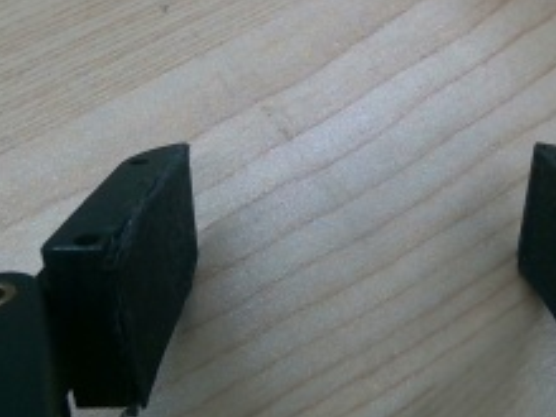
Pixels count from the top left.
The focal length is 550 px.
Based on this photo, what's the distance between pixel column 519, row 163 and pixel column 304, row 372? Report lengths in centimeters.
6.1 centimetres
Measure the straight-line distance from pixel column 423, row 231 to pixel column 175, row 357. Report lengths in centimeters.
5.2 centimetres
what's the real distance pixel column 39, row 117 to pixel column 8, row 238
Report lengths in centimeters.
2.8 centimetres
In this picture, how far from the camera is pixel column 443, row 122? Report lengths in centimeters.
11.6 centimetres
